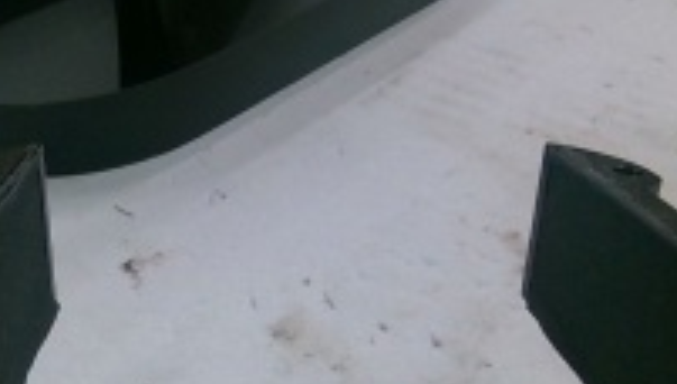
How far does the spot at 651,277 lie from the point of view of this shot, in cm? 8.8 cm
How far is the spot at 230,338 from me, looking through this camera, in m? 0.194 m
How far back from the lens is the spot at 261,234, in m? 0.224 m
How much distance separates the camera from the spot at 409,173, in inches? 9.8 in
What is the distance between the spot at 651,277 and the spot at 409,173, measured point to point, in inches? 6.4 in
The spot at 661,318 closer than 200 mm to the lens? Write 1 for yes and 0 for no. 1
